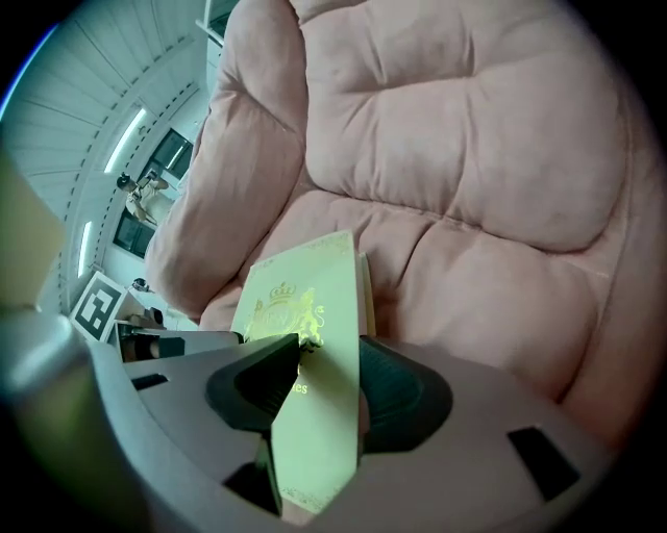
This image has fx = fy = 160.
Which one is deeper in the image, point <310, 396> or point <218, 220>? Answer: point <218, 220>
What's the as-the-crow-flies distance from point <439, 130> to point <428, 194>? Give it in centimetres. Answer: 6.0cm
How far is point <416, 129> from point <218, 220>? Give it in centimetres. Answer: 27.4cm
Out of point <428, 194> and point <439, 130>, which is closer in? Answer: point <439, 130>
Point <300, 307> closer than 5.5cm to the lens? Return a boolean. Answer: false
From where the camera is, is point <211, 142> the more distant one compared to point <416, 129>? Return a boolean. Answer: true
If you measured straight from point <310, 396> to point <211, 142> with a ruler, what would you get? Give it in centimetres. Answer: 34.4cm
